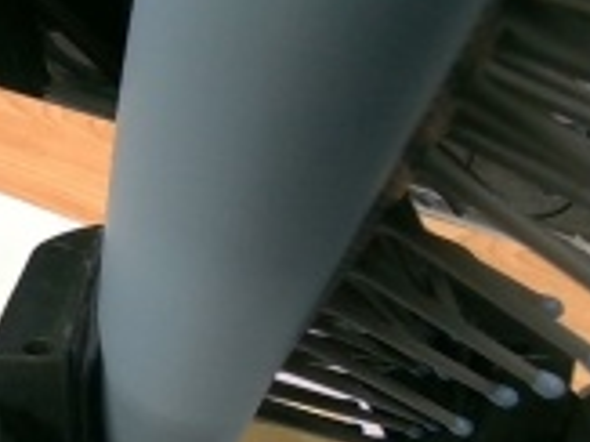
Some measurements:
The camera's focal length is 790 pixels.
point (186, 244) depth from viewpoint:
63 mm
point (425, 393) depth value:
85 mm
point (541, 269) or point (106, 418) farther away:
Point (541, 269)
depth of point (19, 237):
421 mm
